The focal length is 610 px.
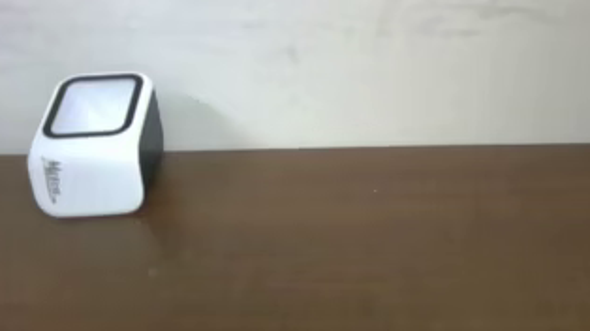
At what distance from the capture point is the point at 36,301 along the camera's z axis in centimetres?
43.8

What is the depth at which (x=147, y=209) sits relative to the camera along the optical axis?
0.550 meters

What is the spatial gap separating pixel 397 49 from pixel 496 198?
0.572 feet

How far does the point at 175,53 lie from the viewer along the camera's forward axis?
0.620 metres

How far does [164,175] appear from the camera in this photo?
61.0cm

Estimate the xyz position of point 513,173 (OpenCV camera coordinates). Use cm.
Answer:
(20.3, 0.7, 54.6)

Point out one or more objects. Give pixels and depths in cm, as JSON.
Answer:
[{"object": "white scanner", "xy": [94, 145], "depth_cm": 52.6}]

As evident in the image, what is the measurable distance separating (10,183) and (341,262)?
0.360 m

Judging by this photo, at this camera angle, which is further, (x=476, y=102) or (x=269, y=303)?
(x=476, y=102)

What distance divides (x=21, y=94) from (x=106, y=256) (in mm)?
263

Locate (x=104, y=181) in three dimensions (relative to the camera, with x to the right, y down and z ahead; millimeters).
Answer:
(-154, 15, 530)

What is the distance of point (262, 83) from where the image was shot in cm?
62.0

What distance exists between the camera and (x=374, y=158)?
604 mm

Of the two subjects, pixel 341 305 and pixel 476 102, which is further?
pixel 476 102

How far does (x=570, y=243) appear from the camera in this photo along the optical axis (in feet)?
1.413

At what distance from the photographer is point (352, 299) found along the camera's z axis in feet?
1.306

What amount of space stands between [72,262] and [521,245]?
33.7 cm

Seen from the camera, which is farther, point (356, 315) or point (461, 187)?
point (461, 187)
